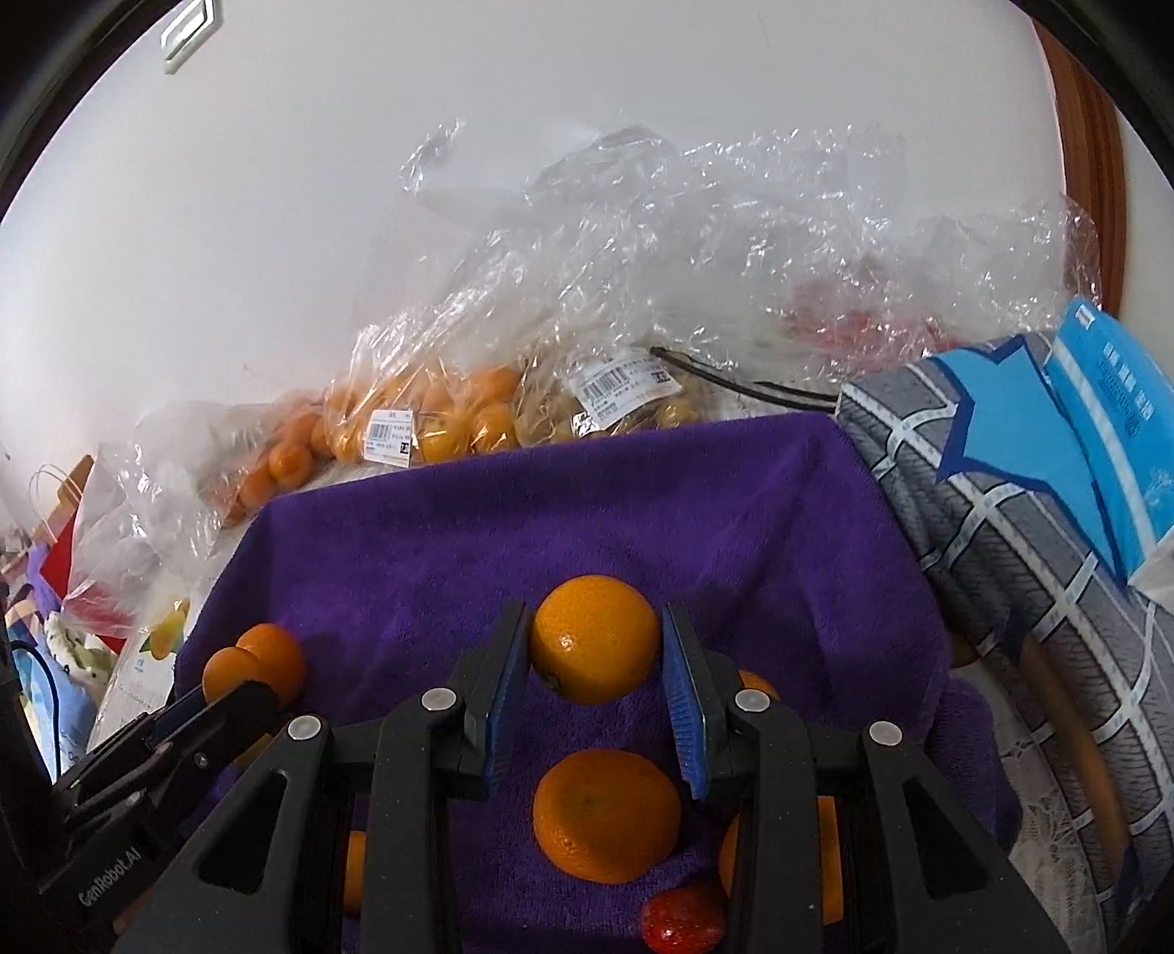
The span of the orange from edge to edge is 3.3 centimetres.
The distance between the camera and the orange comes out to 10.6 centimetres.
